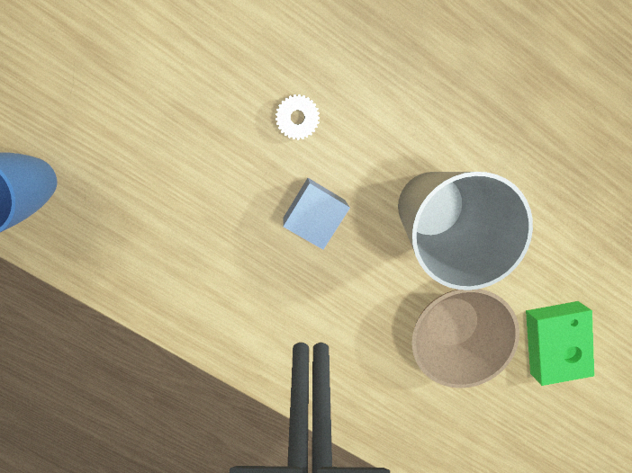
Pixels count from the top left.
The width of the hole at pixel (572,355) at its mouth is 1.8 cm.
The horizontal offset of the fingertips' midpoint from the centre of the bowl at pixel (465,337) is 21.9 cm.
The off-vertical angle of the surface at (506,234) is 7 deg.
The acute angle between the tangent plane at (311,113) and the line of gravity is 90 deg.
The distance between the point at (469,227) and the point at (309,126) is 17.1 cm.
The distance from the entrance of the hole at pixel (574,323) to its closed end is 0.6 cm.
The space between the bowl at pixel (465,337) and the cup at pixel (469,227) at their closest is 3.6 cm.
